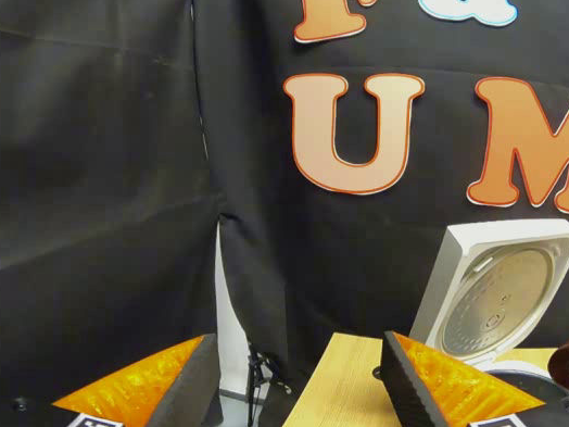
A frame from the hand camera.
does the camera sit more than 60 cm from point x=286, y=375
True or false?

True.

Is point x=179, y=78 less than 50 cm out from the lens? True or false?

False.

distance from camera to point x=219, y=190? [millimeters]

About 940 mm.

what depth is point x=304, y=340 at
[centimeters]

Its depth is about 105.4 cm.

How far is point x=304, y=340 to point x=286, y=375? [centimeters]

Straight line: 18.8 cm.

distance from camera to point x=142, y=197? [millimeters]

Roughly 693 mm from the viewpoint.

